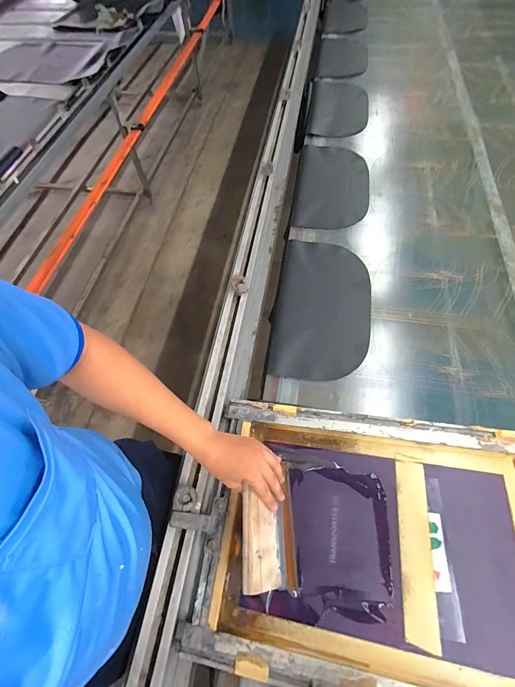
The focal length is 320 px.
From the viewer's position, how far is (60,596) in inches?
9.38

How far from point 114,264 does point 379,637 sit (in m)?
1.807

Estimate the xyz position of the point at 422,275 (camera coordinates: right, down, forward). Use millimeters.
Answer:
(424, -174, 817)

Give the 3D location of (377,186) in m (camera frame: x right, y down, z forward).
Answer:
(0.370, -0.485, 0.981)

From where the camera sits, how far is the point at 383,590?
0.485 m

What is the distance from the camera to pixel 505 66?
119.5cm

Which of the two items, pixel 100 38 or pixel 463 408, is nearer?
pixel 463 408

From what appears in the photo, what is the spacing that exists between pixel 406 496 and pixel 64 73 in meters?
1.930

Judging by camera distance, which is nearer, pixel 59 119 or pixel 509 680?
pixel 509 680

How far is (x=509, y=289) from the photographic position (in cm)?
76.7

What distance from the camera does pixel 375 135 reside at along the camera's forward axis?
43.61 inches

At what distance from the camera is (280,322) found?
76.3cm

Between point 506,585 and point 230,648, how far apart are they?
16.27 inches

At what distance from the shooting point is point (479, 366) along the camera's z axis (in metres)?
0.687

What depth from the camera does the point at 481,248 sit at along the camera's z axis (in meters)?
0.835

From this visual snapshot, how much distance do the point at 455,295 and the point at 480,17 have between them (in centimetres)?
152.6

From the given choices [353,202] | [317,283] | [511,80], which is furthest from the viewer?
[511,80]

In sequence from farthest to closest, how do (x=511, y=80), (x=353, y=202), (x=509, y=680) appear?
(x=511, y=80) → (x=353, y=202) → (x=509, y=680)

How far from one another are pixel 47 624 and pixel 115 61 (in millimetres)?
1879

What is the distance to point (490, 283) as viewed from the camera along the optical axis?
2.555 ft

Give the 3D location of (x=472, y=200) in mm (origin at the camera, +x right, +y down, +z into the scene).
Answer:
(615, -410, 908)

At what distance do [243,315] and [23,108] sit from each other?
4.525ft
